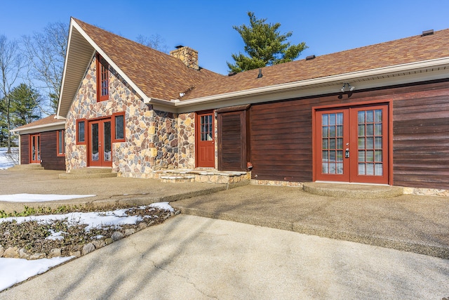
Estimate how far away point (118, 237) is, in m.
3.734
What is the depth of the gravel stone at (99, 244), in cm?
348.5
